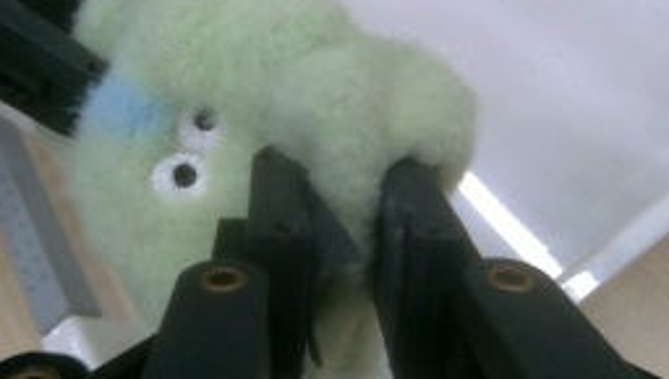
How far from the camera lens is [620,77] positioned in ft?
0.692

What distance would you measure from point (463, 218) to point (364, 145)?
0.135 metres

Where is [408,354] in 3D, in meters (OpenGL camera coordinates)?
(0.009, -0.021, -0.076)

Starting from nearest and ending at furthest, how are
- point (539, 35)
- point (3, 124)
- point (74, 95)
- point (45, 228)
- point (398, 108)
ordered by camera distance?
point (398, 108) < point (74, 95) < point (45, 228) < point (3, 124) < point (539, 35)

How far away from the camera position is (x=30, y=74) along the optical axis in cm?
12.3

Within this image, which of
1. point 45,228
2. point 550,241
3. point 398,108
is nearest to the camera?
point 398,108

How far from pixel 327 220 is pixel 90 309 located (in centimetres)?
8.9

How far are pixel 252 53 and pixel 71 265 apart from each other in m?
0.094

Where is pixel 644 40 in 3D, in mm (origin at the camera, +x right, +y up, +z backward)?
(112, 55, -214)

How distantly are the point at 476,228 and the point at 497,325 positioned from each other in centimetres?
14.6

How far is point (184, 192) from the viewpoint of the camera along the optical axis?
0.086m

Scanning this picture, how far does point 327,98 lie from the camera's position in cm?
7.8

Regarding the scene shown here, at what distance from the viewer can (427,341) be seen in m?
0.075

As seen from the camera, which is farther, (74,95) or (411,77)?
(74,95)

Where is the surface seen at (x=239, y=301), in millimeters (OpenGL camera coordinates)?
(-10, -12, -60)

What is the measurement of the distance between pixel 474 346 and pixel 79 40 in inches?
4.40

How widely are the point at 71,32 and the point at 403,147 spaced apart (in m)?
0.101

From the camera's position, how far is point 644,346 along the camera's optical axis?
18.0cm

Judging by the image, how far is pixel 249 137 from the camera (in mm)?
86

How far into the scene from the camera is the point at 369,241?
0.082m

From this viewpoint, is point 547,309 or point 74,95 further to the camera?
point 74,95

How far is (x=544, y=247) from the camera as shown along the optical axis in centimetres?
19.7

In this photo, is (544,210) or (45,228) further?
(544,210)
